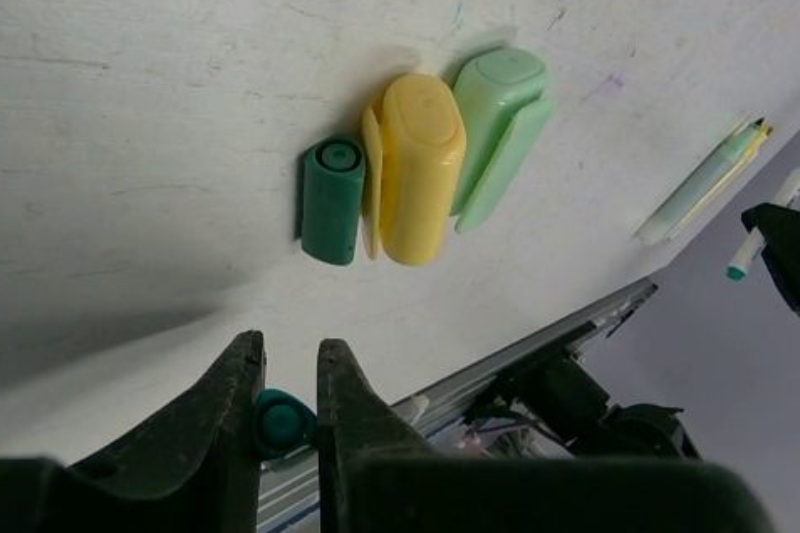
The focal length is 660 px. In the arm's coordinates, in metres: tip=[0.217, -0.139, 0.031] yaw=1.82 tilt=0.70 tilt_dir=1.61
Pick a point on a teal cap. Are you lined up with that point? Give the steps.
Teal cap: pixel (284, 423)
Going straight down, the gripper lands at: (244, 295)
Gap right in the picture ≈ -0.014 m (measured parallel to the ground, though from here the point appears right of the landing spot)
Gap up in the picture ≈ 0.012 m (measured parallel to the ground, though from here the point appears below the landing spot)
Picture right, in the arm's axes = (cos(yaw), sin(yaw)) = (cos(1.82), sin(1.82)) = (-0.247, 0.969)
Picture up, in the arm's axes = (-sin(yaw), cos(yaw)) = (-0.969, -0.247)
Move = gap right × picture right + gap up × picture up = -0.014 × (-0.247, 0.969) + 0.012 × (-0.969, -0.247) = (-0.008, -0.017) m
New position = tip + move = (0.217, -0.139) + (-0.008, -0.017) = (0.209, -0.156) m
Length of the move = √((-0.008)² + (-0.017)²) = 0.019 m
Lined up (within 0.02 m)? 0.019 < 0.02, so yes
